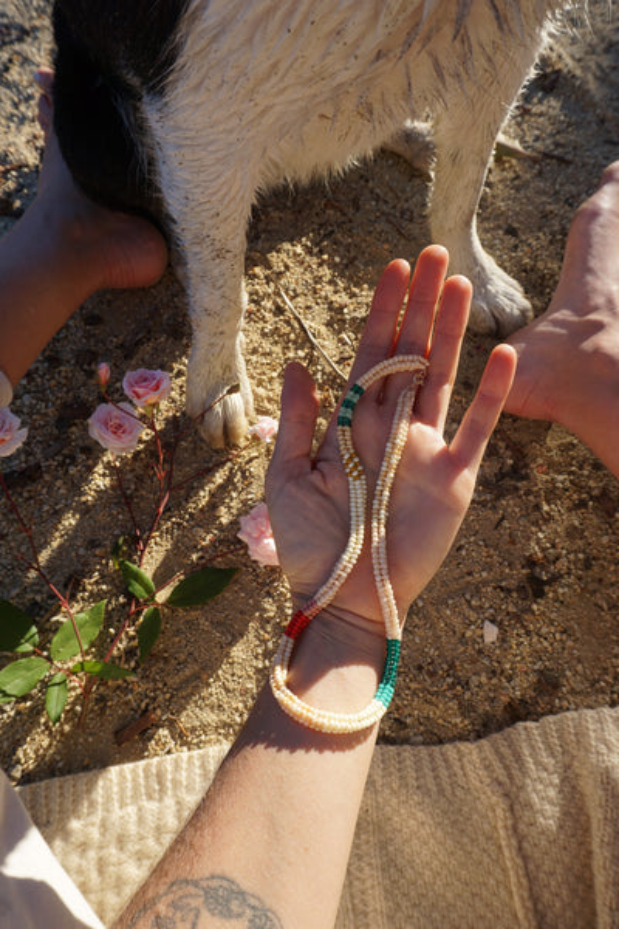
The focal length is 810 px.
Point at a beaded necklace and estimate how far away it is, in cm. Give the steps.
Location: (353, 553)
Edge pixels: (325, 730), (400, 355)
Span in the image = sqrt((400 - 325)^2 + (730 - 355)^2) = 382 px
Physical span: about 18.5 cm
Depth = focal length * physical span / span in the image = 810 * 18.5 / 382 = 39.2 cm
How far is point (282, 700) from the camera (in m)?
0.374
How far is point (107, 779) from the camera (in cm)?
46.4
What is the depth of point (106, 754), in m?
0.477
